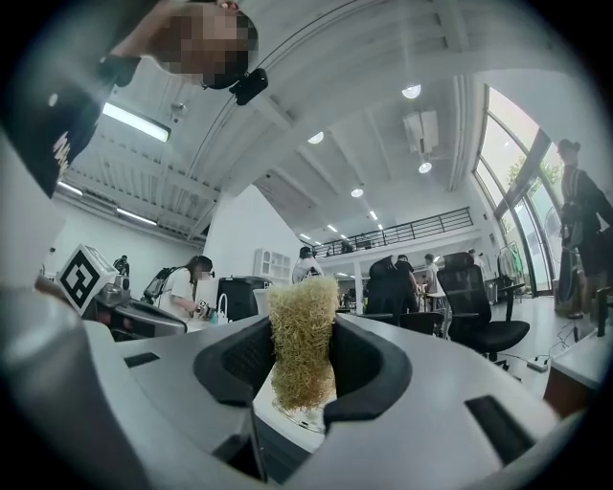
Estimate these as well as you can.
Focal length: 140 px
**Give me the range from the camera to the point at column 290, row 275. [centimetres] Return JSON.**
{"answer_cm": 397.7}

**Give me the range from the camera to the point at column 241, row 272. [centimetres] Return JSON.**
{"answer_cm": 300.2}

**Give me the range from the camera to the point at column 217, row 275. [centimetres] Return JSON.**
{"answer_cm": 184.8}

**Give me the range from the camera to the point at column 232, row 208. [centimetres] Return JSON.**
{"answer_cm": 221.7}

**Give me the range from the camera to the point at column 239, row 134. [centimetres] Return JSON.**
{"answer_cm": 145.4}

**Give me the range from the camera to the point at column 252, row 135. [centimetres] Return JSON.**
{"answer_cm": 148.4}

